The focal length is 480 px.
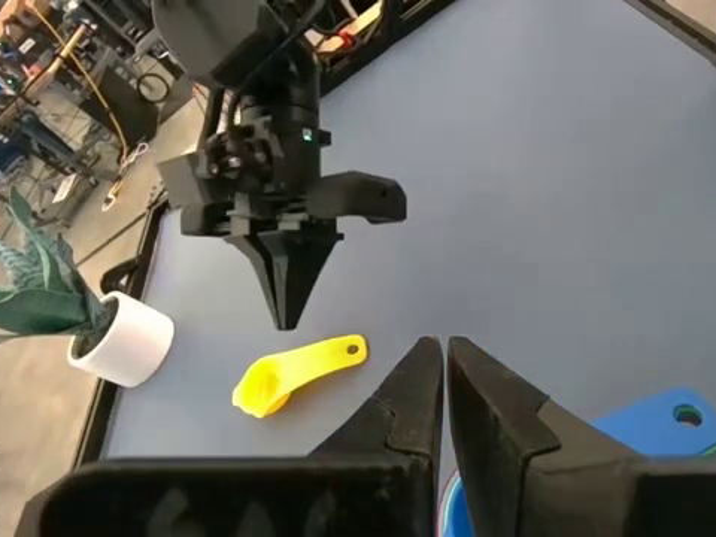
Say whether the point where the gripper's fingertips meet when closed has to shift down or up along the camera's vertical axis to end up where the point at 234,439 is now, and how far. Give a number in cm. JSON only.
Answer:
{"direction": "down", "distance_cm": 14.0}

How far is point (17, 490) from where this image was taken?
270.5cm

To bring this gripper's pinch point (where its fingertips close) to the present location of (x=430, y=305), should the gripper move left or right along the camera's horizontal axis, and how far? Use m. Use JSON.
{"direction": "right", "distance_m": 0.042}

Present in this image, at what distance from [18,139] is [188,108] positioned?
1.620 metres

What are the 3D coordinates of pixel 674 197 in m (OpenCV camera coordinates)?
(0.221, -0.050, 0.318)

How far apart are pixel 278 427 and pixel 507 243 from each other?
255 millimetres

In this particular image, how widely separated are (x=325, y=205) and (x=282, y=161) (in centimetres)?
4.3

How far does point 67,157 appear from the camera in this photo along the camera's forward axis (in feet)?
16.331

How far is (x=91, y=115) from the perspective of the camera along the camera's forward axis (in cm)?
479.2

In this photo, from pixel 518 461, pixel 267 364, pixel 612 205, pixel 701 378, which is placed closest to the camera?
pixel 518 461

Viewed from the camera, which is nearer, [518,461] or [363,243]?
[518,461]

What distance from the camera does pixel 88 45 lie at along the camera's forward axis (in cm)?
471.8

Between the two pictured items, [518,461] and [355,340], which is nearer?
[518,461]

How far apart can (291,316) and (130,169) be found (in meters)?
4.961

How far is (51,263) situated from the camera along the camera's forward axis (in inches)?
21.14

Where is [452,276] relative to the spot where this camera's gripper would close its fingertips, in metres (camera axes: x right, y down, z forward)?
(0.061, -0.013, 0.297)

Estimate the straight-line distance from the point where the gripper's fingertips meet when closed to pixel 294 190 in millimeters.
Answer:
216

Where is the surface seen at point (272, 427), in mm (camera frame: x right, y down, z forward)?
(-76, 142, 437)

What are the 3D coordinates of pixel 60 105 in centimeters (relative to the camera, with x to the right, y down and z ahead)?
(-286.3, -157.8, 490.7)

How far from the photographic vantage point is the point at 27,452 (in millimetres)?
2875

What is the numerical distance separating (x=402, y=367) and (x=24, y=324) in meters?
0.557

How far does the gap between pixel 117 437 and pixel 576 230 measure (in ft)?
1.820

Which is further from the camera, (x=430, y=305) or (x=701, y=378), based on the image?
(x=430, y=305)

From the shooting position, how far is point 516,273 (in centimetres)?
36.6

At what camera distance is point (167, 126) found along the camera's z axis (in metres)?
4.774

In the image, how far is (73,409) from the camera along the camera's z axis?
2.818 m

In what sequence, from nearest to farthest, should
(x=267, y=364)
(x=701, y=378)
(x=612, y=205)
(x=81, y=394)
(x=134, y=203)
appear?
(x=701, y=378), (x=612, y=205), (x=267, y=364), (x=81, y=394), (x=134, y=203)
